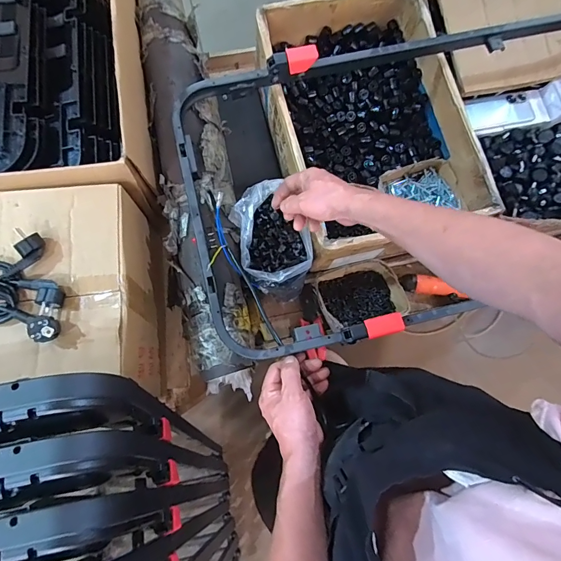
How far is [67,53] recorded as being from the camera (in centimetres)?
69.5

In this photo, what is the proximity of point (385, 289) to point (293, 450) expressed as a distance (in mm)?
419

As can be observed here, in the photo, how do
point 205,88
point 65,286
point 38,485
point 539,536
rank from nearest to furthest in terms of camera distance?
1. point 539,536
2. point 38,485
3. point 65,286
4. point 205,88

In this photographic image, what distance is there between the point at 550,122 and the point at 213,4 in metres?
1.656

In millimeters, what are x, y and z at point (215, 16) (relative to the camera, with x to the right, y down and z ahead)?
(-326, -1310, 1826)

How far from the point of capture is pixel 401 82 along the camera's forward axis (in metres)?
0.842

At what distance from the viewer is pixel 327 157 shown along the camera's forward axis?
0.833m

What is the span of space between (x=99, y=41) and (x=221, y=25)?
1407 millimetres

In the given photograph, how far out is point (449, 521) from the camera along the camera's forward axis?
29.2 centimetres

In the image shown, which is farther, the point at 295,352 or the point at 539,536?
the point at 295,352

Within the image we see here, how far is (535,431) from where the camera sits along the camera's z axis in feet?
1.074

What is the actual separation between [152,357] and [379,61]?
76.7 centimetres

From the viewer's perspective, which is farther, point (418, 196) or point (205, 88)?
point (418, 196)

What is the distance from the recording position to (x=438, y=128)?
822 mm

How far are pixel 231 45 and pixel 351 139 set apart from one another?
4.758 ft

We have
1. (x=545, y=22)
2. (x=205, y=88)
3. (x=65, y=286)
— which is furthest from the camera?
(x=545, y=22)

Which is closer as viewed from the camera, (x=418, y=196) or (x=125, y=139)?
(x=125, y=139)

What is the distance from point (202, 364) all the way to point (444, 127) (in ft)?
2.225

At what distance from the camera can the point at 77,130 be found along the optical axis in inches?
25.66

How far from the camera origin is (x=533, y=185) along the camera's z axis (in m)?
0.827

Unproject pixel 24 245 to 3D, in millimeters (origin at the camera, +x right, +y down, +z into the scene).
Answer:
(-363, -49, 521)

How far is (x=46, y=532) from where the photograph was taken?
0.399 m

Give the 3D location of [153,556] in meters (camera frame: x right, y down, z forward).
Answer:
(-0.175, 0.379, 0.529)
